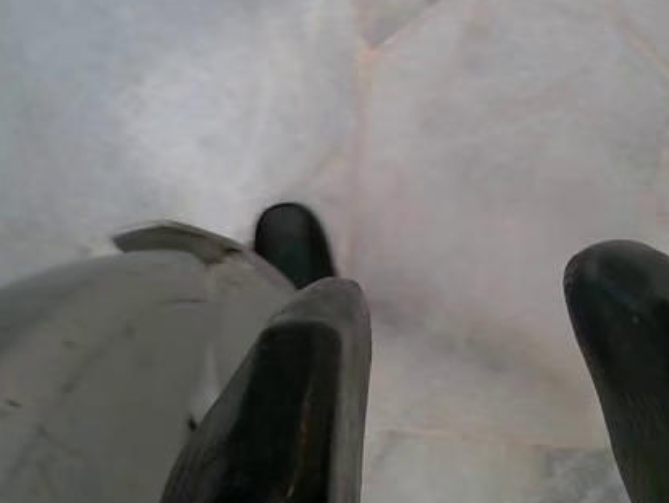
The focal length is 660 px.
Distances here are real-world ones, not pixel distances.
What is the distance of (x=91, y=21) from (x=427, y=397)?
46.3 centimetres

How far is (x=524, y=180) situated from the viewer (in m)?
0.583

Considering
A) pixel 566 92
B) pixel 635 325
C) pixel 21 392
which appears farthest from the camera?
pixel 566 92

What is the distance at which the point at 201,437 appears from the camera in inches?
2.54

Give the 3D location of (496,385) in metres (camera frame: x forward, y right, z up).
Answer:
(0.610, 0.156, -0.129)

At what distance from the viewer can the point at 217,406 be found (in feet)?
0.221

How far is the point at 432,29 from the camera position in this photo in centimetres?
57.3

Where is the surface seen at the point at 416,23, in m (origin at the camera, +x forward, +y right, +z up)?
(0.574, 0.073, 0.202)

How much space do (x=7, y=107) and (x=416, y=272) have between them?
0.404 m

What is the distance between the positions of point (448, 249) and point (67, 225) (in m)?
0.357

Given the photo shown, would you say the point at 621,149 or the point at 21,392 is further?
the point at 621,149

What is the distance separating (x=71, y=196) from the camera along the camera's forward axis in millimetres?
626

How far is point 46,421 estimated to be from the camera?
0.126m

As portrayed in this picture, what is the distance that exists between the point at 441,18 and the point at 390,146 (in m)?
0.122

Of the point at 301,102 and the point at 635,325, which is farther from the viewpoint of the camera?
the point at 301,102

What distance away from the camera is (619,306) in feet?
0.254

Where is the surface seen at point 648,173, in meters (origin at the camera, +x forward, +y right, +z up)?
(0.571, 0.289, 0.071)

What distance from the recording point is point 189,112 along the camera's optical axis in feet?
1.981

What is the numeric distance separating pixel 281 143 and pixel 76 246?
0.713 ft

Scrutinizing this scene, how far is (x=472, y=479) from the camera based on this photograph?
2.058ft

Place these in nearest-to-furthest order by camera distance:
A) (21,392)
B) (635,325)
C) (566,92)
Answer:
(635,325)
(21,392)
(566,92)

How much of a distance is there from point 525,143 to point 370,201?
0.152m

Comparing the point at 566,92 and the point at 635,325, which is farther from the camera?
the point at 566,92
